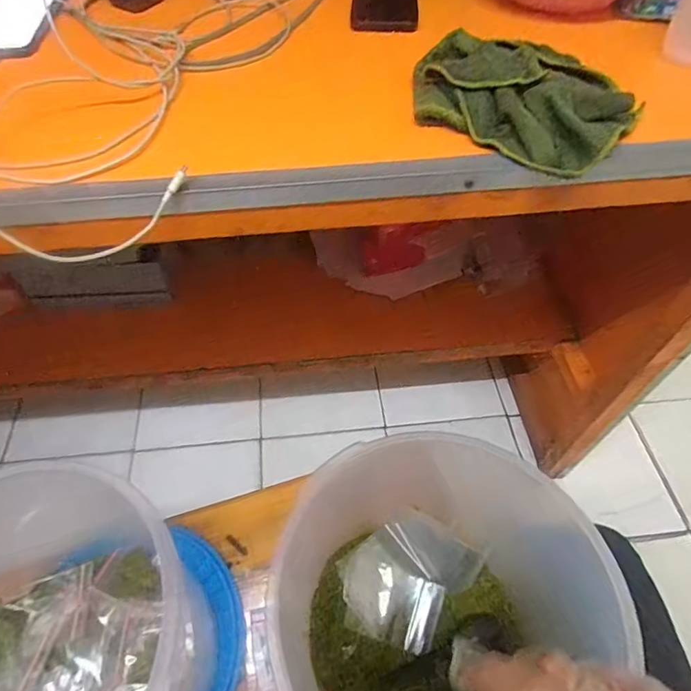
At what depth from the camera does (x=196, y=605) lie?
551mm

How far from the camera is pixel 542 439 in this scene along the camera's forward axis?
113.2cm

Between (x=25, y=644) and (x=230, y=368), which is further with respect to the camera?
(x=230, y=368)

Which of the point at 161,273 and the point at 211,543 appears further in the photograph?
the point at 161,273

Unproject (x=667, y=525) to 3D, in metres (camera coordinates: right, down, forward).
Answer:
(0.706, 0.393, 1.116)

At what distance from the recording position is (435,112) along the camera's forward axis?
43.6 centimetres

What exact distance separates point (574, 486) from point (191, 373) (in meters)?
0.981

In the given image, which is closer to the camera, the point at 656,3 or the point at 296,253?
the point at 656,3

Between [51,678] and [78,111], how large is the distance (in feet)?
1.735

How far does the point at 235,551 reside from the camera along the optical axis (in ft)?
1.984

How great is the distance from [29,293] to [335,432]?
72.5cm

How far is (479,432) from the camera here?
1183mm

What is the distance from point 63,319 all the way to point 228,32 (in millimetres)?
737

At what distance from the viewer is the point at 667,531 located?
1.114 meters

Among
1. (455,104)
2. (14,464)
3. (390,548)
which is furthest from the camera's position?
(14,464)

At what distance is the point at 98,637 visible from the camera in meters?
0.484

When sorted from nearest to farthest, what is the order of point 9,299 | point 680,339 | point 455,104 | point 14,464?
point 455,104, point 680,339, point 9,299, point 14,464

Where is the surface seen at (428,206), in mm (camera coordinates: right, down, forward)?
(77, -129, 451)

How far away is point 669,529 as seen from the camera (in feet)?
3.661

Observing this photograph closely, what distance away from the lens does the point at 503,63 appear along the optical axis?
43.8 centimetres

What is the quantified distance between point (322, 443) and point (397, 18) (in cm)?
87.2

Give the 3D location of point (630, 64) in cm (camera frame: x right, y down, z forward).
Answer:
(32.5, -32.1, 55.9)

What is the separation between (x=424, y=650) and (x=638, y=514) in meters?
0.852
